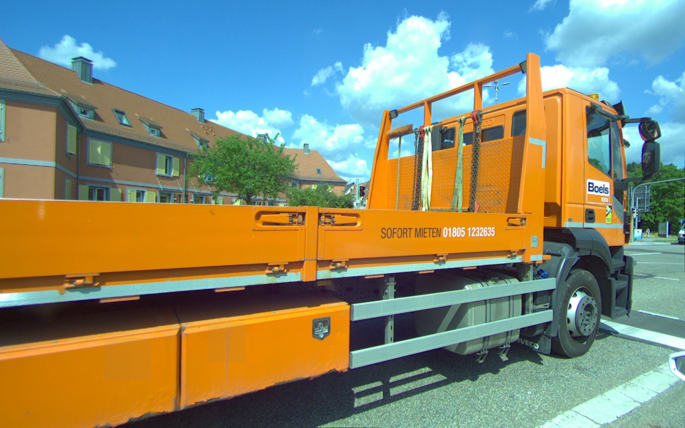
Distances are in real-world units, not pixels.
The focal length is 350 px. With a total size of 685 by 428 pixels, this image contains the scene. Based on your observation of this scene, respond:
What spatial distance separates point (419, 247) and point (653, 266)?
1223 centimetres

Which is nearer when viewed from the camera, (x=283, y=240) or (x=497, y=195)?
(x=283, y=240)

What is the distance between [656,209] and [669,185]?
445cm

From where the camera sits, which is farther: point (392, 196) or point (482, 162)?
point (392, 196)

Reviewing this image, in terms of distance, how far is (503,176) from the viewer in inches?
143

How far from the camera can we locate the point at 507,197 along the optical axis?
142 inches

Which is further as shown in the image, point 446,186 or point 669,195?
point 669,195

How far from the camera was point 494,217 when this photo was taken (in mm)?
3675

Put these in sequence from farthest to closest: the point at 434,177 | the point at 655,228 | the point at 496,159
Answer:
the point at 655,228 > the point at 434,177 > the point at 496,159

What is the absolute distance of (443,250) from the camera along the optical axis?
2.62m

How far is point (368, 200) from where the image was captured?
17.5 ft

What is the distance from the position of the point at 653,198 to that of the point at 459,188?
8466 centimetres

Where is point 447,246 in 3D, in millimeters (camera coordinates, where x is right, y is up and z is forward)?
(769, -214, 2651)

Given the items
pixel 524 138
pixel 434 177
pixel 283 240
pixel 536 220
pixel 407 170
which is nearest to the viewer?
pixel 283 240

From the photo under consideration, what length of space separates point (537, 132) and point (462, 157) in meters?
0.81

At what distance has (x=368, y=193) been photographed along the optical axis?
5.30 meters

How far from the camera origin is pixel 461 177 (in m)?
4.10

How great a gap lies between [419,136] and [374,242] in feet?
9.09

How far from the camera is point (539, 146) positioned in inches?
132

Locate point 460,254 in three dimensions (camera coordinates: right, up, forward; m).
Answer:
(0.90, -0.29, 2.74)

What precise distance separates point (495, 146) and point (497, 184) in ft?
1.29

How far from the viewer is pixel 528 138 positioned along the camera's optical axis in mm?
3432

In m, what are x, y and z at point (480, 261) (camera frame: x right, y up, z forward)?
(1.13, -0.36, 2.93)
